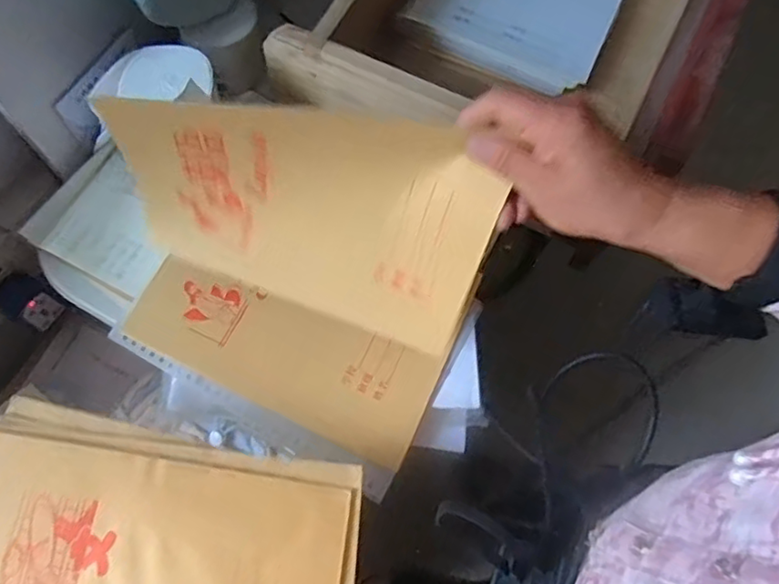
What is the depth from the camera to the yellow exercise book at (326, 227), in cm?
41.7
